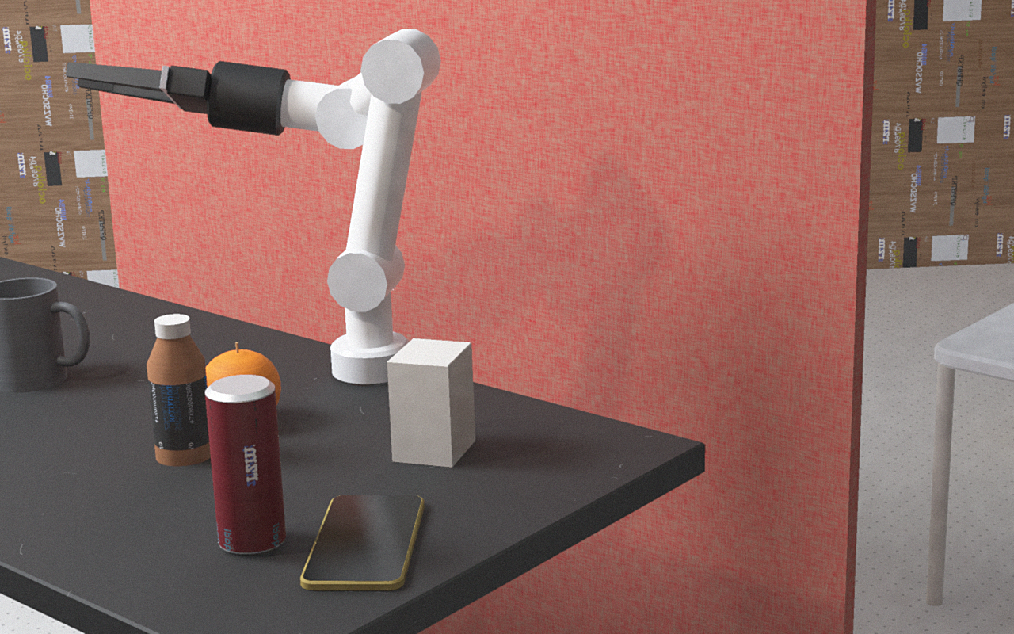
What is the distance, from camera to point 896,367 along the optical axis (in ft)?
13.246

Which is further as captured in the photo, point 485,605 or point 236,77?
point 485,605

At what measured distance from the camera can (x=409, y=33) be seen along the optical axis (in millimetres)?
1616

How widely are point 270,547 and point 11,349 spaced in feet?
1.624

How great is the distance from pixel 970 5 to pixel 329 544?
3712 mm

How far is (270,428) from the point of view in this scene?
4.280 ft

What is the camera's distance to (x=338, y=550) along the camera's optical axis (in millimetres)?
1314

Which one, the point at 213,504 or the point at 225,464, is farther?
the point at 213,504

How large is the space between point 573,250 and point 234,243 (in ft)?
1.915

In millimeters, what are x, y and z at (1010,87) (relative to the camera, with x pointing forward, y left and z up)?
(4685, -1384, 630)

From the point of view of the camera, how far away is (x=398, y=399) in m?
1.480

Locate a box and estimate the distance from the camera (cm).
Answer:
(431, 402), 147.1 cm

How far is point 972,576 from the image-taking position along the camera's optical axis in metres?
2.993

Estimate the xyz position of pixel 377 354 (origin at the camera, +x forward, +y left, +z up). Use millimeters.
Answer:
(1679, 128, -37)

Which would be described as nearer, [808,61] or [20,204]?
[808,61]

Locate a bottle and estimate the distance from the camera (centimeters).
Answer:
[177, 394], 148.6 centimeters

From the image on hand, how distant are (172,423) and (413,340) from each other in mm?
224

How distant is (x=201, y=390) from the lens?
1499 mm

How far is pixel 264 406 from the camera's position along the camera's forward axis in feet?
4.250
